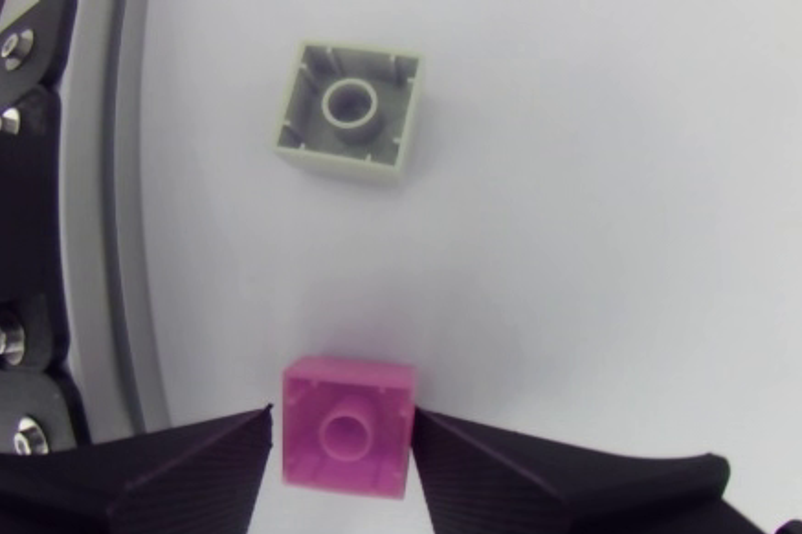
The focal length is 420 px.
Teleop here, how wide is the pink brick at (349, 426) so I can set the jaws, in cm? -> The pink brick at (349, 426): about 3.7cm.
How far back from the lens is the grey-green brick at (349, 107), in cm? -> 9.7cm or so.
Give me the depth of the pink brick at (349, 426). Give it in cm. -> 11.4cm, roughly.
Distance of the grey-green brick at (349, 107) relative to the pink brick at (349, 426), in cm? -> Estimated: 8.6cm.
